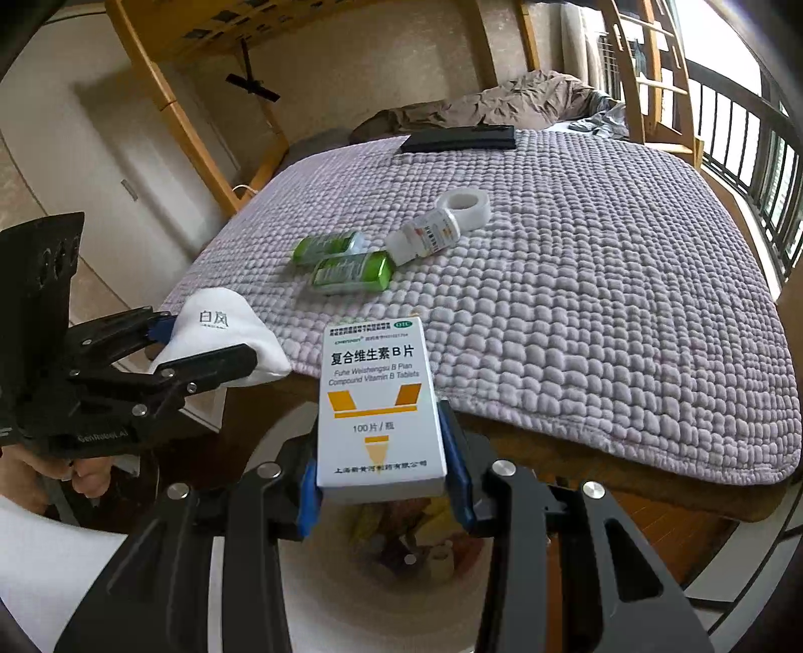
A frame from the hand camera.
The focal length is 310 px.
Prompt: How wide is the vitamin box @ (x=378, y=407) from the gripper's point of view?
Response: 3.7 cm

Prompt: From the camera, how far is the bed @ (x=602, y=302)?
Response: 16.2 cm

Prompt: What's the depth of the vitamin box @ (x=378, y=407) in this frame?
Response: 9.5 cm

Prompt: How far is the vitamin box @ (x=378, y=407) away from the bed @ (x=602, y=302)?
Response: 16.3 cm

